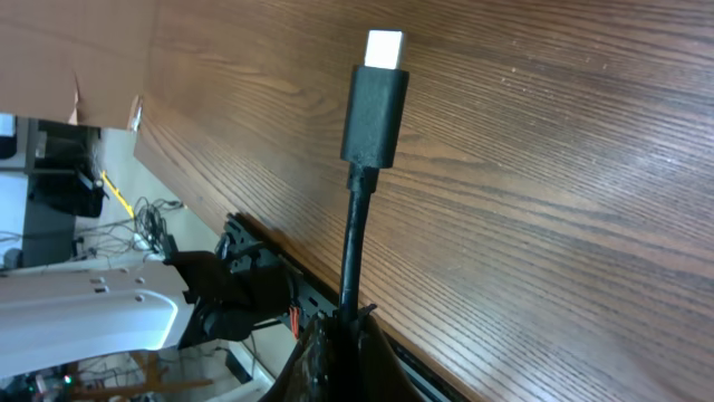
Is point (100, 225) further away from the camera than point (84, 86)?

Yep.

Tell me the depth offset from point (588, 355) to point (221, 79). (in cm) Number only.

29

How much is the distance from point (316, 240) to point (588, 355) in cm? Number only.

29

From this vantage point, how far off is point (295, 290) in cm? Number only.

42

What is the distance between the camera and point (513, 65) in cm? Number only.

30

